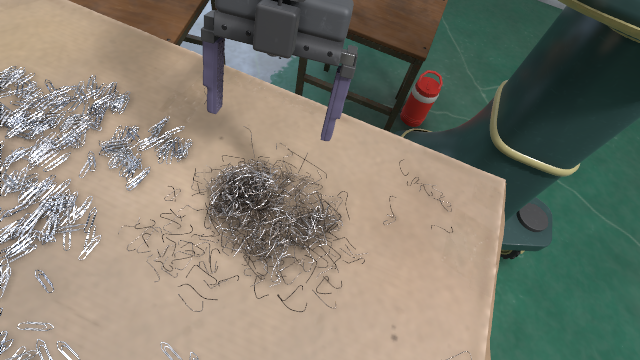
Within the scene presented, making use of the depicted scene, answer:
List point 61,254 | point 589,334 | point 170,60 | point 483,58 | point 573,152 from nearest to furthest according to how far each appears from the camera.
point 61,254 → point 170,60 → point 573,152 → point 589,334 → point 483,58

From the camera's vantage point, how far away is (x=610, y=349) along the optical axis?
1223 mm

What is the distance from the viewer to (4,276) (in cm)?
37.5

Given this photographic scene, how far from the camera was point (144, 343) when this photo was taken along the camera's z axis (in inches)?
14.23

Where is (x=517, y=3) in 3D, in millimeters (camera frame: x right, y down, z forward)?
(1354, -1210, 2436)

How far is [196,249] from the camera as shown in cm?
42.1

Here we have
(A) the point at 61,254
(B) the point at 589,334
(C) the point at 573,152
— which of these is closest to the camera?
(A) the point at 61,254

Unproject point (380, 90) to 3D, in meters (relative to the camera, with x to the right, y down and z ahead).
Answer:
(0.298, -0.441, 1.751)

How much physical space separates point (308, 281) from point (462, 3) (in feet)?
8.126

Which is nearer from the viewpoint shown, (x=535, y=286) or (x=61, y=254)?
(x=61, y=254)

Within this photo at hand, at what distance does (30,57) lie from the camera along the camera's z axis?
53.9 cm

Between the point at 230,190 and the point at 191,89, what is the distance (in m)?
0.195

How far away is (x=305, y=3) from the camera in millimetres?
281

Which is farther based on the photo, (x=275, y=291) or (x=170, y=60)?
(x=170, y=60)

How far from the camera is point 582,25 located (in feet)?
2.085

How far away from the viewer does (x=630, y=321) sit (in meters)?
1.291

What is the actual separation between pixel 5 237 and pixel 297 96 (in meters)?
0.415

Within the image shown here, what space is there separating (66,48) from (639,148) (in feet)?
7.833

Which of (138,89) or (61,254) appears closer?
(61,254)

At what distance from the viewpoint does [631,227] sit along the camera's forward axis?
152.8cm

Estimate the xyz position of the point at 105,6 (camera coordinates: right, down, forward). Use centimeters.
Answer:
(-59.7, -48.3, 98.9)

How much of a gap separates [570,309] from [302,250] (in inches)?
51.35

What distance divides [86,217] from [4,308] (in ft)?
0.373
